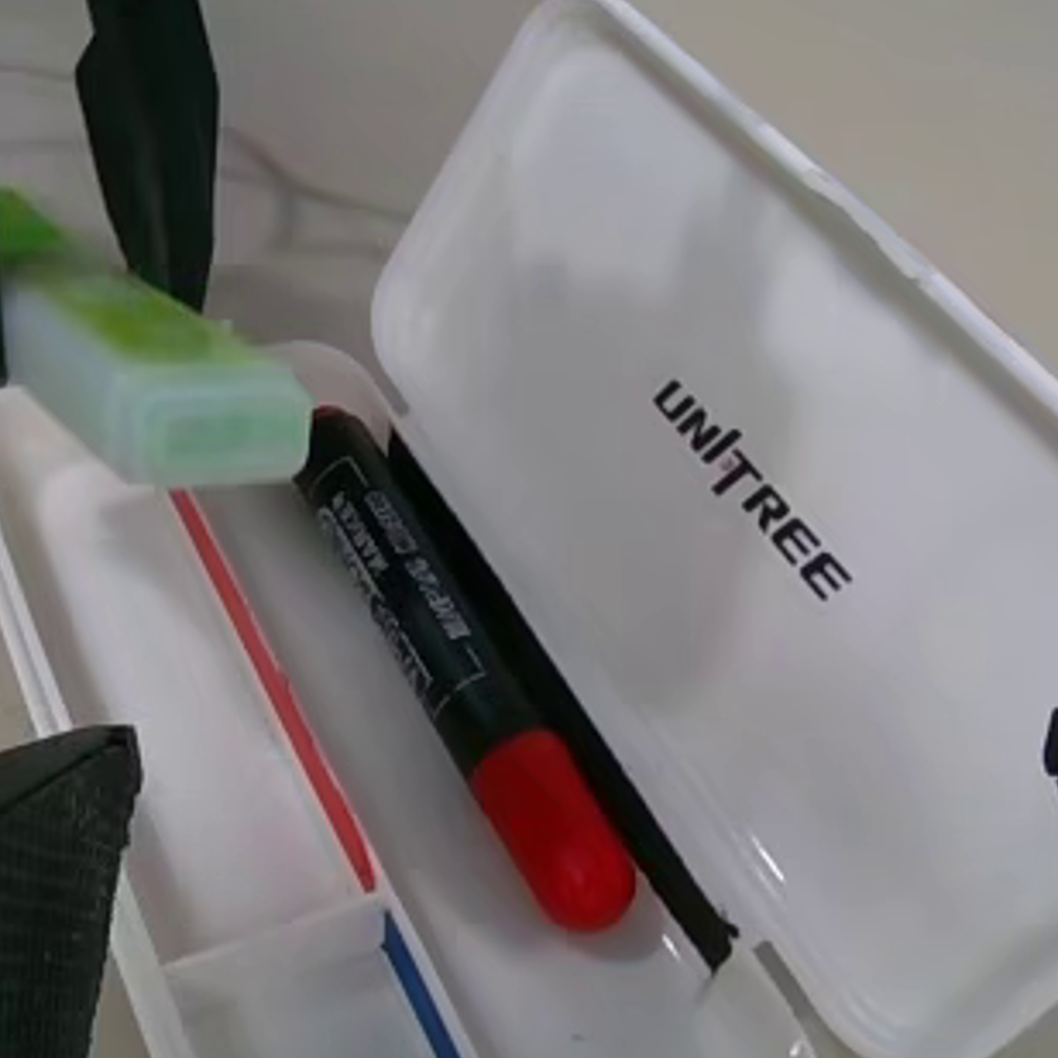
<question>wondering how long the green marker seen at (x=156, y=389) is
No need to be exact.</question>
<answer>approx. 5 centimeters</answer>
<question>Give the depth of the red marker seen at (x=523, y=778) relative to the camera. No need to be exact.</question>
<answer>approx. 23 centimeters</answer>
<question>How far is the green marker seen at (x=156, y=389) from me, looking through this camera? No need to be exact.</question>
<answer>approx. 18 centimeters</answer>
